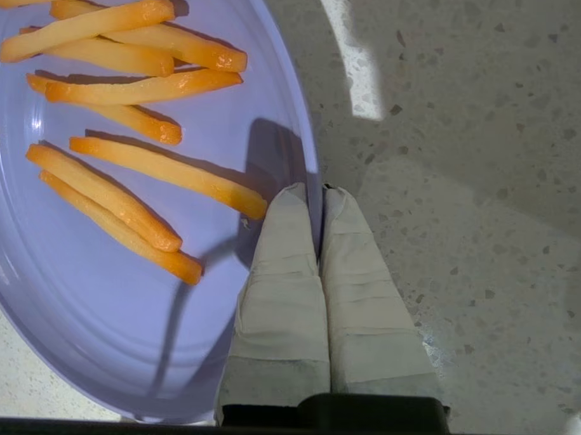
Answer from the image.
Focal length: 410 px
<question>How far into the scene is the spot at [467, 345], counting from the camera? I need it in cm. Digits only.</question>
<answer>16.0</answer>
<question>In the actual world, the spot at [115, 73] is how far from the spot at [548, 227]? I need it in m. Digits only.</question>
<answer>0.171</answer>
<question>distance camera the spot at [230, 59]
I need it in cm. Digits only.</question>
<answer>13.8</answer>
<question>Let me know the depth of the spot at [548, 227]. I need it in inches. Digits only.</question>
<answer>5.5</answer>
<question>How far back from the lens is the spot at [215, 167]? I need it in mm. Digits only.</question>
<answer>160</answer>
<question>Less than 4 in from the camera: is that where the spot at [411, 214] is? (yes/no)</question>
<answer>No</answer>
